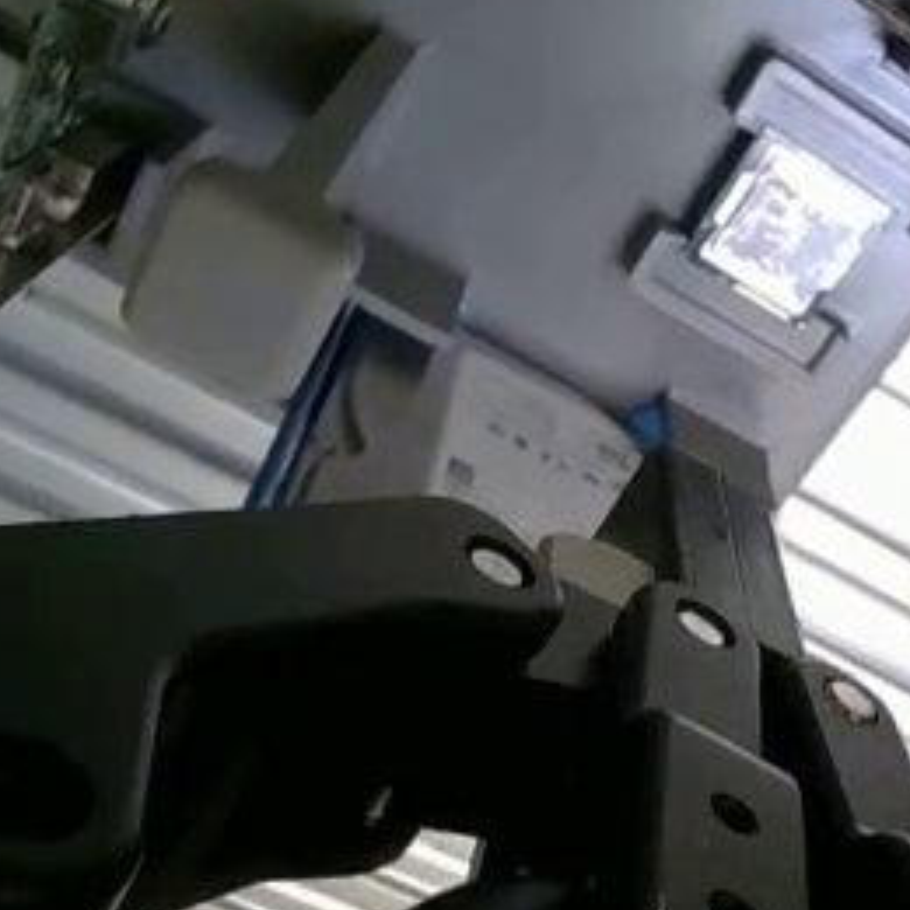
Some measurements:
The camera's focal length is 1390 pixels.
Question: Does a 60 mm opening suffice to grasp the square silver processor chip across its width?
Answer: Yes.

Question: Distance of the square silver processor chip from the lens? A rough figure will do.
Answer: 332 mm.

